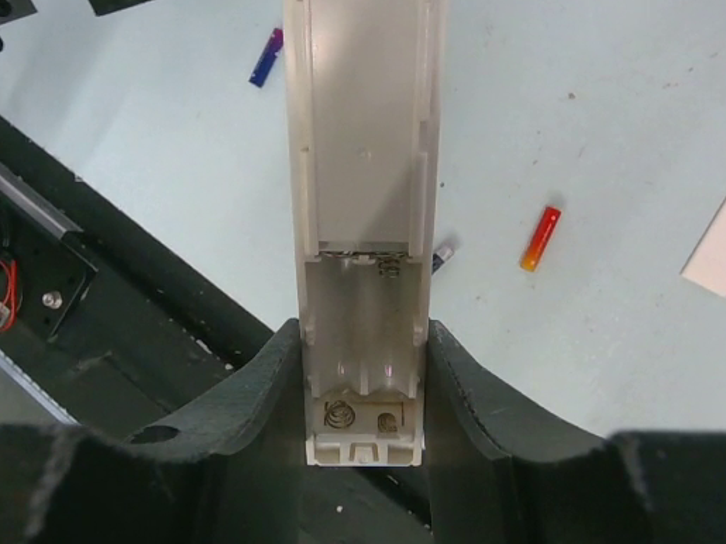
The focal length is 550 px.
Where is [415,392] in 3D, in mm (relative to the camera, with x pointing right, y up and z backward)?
(12, -28, -129)

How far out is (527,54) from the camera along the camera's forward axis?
1.173 feet

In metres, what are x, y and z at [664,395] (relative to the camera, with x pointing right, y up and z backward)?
(0.189, -0.077, -0.341)

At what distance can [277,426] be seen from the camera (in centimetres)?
9.4

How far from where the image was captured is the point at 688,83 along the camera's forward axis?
0.335 metres

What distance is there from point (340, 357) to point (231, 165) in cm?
31.4

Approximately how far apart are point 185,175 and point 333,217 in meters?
0.339

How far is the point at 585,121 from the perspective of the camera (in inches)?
13.77

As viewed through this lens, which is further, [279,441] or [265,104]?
[265,104]

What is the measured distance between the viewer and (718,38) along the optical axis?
33.0cm

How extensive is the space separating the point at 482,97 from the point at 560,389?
0.653 ft

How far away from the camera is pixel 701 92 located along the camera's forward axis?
0.333 meters

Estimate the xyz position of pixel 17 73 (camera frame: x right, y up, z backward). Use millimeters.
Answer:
(-286, 164, -454)

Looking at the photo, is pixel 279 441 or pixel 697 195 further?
pixel 697 195

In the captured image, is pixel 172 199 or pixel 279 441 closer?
pixel 279 441

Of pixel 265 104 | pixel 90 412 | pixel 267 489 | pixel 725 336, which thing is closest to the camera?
pixel 267 489

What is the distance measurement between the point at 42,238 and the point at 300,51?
0.419m

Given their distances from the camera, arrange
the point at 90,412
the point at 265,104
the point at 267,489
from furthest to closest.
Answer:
the point at 90,412
the point at 265,104
the point at 267,489

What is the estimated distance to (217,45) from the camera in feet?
1.347

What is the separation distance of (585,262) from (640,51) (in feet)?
0.450

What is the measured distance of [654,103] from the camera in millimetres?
340

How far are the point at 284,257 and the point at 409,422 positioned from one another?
0.283m

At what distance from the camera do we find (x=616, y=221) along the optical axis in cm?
34.6
